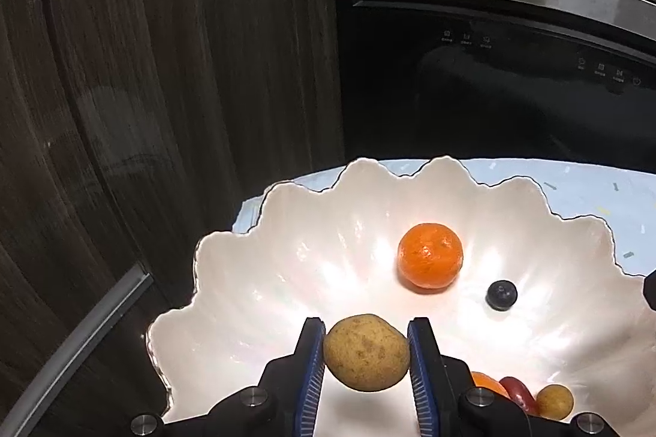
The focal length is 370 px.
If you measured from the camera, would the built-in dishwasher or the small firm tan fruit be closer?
the small firm tan fruit
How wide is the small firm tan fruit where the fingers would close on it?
approx. 2.6 centimeters
